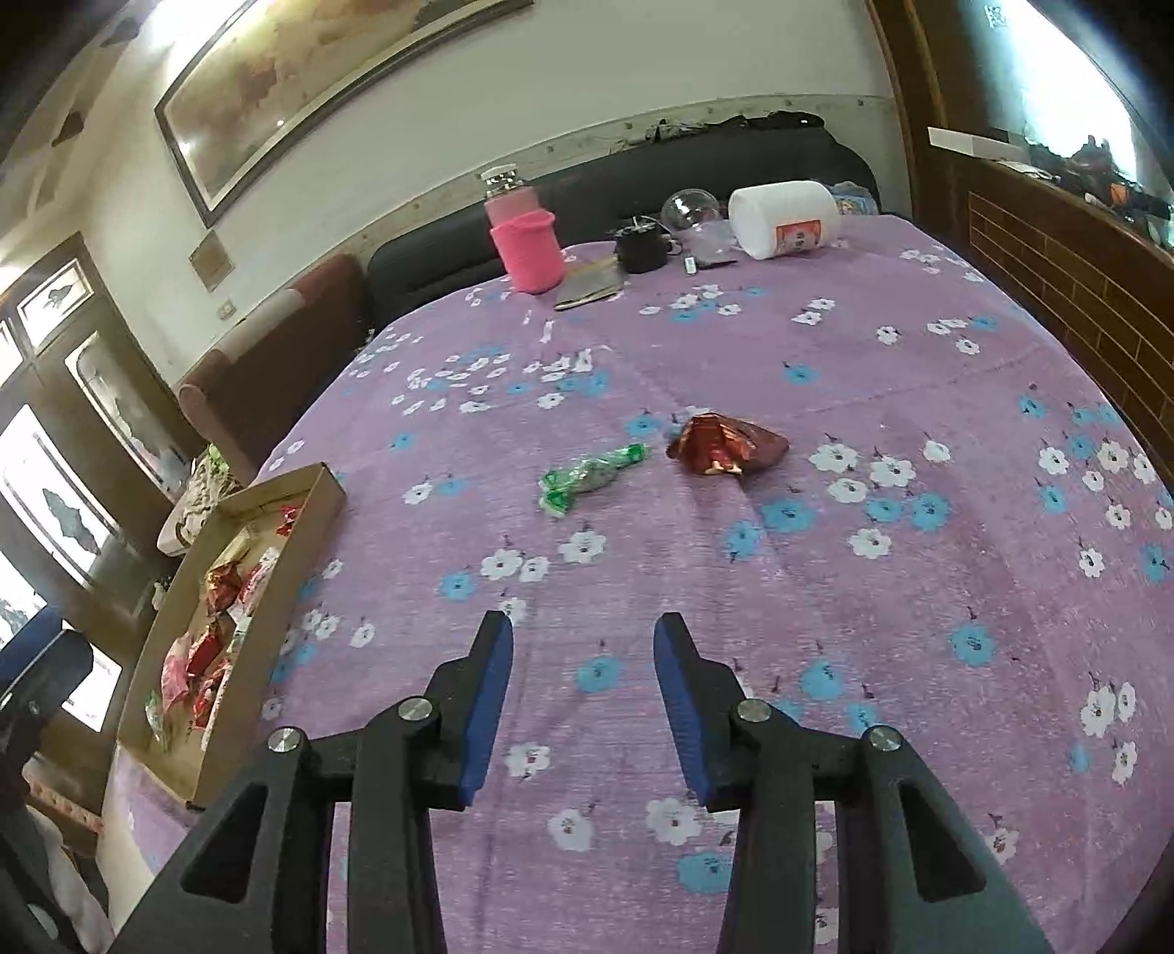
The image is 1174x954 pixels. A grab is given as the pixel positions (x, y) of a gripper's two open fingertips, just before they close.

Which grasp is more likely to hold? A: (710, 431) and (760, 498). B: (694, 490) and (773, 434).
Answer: A

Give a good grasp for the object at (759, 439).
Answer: [[735, 514], [749, 411]]

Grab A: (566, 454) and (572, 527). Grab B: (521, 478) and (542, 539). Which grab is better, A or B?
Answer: A

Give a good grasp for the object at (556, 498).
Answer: [[567, 456], [597, 512]]

